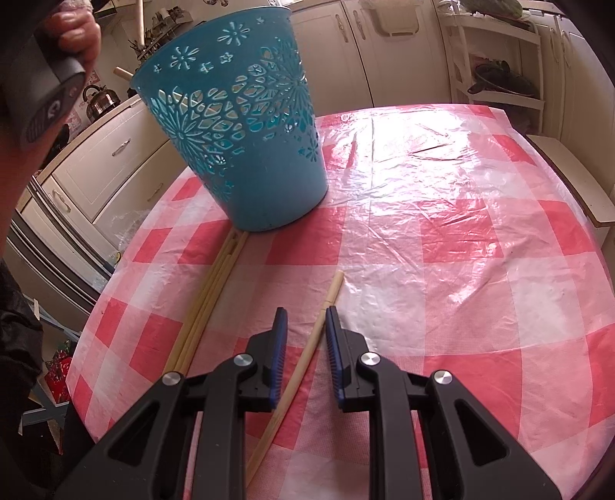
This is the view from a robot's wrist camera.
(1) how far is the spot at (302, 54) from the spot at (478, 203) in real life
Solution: ~1.031m
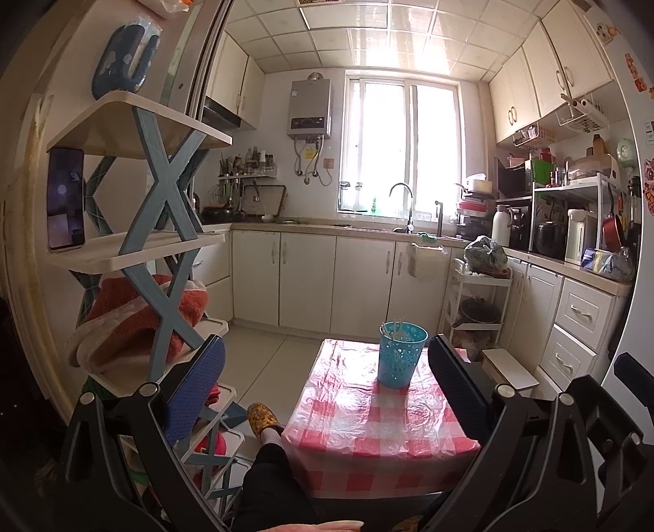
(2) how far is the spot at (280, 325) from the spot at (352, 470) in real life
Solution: ~1.411m
